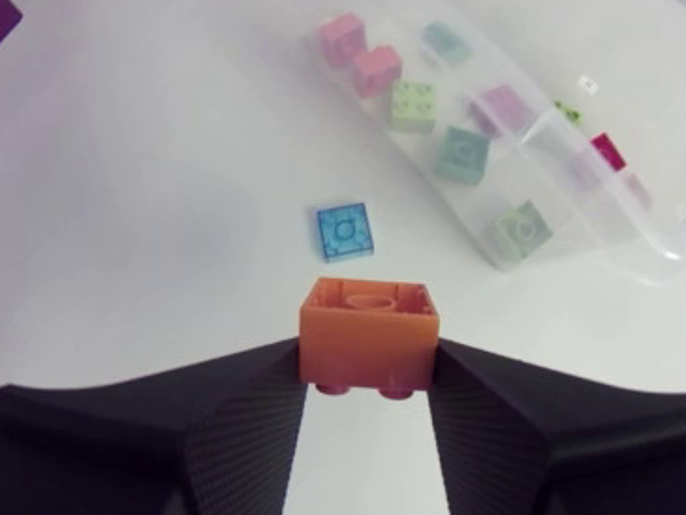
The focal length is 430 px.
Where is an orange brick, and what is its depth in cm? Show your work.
Location: (369, 324)
Opposite edges: (300, 333), (437, 342)
Apparent size = sqrt((437 - 300)**2 + (342 - 333)**2) = 137 px
True size ~ 2.9 cm
Distance from the camera = focal length * true size / apparent size = 430 * 2.9 / 137 = 9.1 cm
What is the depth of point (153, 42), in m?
0.334
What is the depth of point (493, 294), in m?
0.279
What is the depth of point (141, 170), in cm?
29.9
